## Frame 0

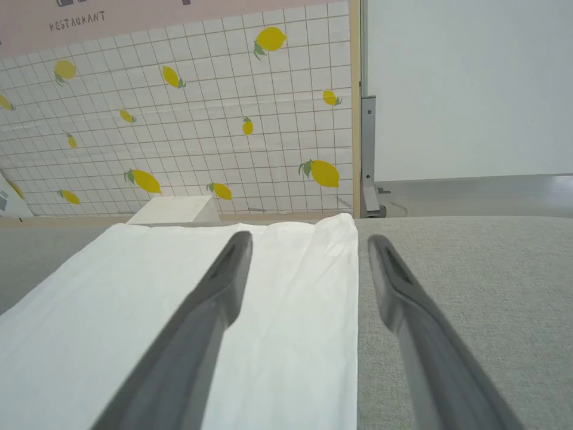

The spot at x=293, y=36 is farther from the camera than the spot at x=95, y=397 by 18.4 inches.
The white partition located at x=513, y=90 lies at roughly 31.6 inches from the camera.
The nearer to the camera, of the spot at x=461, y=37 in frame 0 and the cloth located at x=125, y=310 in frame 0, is the cloth located at x=125, y=310 in frame 0.
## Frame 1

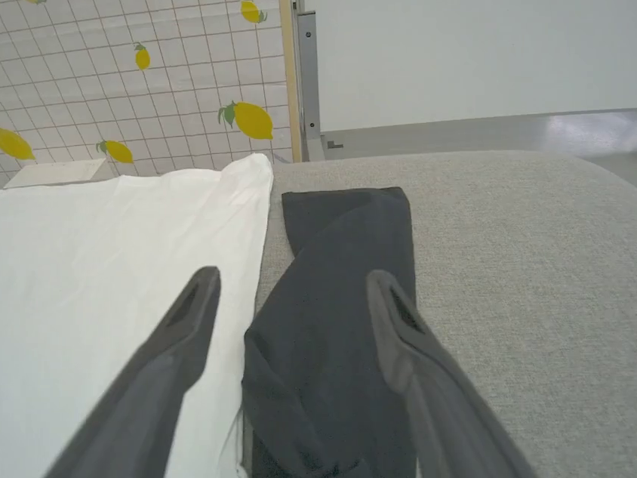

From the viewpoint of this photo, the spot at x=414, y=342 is 3.2 inches away.
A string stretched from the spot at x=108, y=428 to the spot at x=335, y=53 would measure 38.9 inches.
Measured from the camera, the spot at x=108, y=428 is 2.3 inches away.
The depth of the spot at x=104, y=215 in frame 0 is 44.3 inches.
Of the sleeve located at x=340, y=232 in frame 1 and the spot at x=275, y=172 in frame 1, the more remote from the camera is the spot at x=275, y=172 in frame 1.
